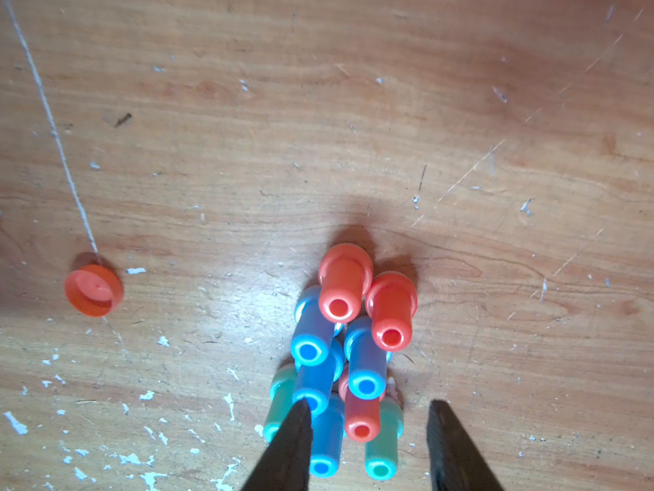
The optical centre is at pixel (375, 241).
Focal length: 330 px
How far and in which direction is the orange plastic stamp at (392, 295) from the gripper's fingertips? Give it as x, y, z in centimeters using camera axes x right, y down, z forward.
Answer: (0.9, -2.4, 5.8)
